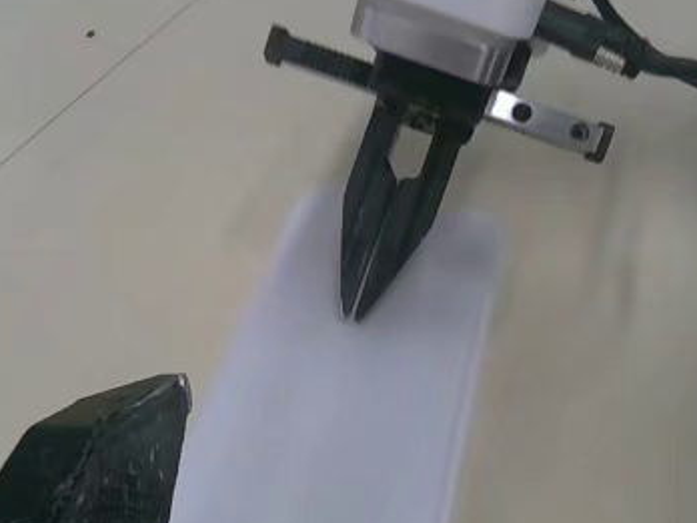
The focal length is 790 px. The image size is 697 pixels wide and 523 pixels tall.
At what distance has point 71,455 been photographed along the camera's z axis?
0.236ft

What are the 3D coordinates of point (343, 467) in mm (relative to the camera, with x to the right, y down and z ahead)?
(-1, 72, 273)

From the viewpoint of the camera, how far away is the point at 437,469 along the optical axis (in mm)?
276

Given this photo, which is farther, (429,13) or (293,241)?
(293,241)

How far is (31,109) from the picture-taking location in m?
0.442

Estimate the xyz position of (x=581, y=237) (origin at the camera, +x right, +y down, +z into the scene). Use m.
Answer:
(0.108, -0.011, 0.364)

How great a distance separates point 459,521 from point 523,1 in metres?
0.167

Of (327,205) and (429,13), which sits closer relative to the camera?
(429,13)

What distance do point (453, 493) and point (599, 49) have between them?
0.162 meters

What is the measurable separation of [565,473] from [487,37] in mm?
152

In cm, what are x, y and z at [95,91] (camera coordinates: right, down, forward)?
(-13.9, -9.3, 45.4)

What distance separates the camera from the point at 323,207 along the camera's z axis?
0.364 metres

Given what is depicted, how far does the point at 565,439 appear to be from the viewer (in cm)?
28.6

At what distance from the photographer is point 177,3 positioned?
531 mm

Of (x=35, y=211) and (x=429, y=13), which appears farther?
(x=35, y=211)

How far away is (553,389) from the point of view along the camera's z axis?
0.302 metres

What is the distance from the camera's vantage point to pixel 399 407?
29.1 cm

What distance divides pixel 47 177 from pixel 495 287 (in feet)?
0.730

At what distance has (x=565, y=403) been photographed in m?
0.297

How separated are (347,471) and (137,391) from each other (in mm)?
191

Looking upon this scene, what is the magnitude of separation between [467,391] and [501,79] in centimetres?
11.6
